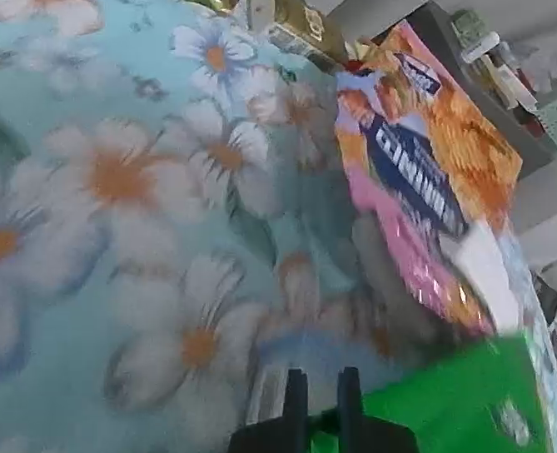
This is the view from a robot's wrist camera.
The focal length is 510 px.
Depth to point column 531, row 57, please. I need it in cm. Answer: That's 132.5 cm.
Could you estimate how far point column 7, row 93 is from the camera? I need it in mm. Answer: Maybe 169 mm.
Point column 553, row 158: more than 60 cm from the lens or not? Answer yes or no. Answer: Yes.
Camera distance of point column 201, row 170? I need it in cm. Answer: I'd say 21.9 cm.
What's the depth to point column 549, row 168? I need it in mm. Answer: Estimated at 1470 mm.
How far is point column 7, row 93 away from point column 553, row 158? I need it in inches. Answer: roughly 58.9 in
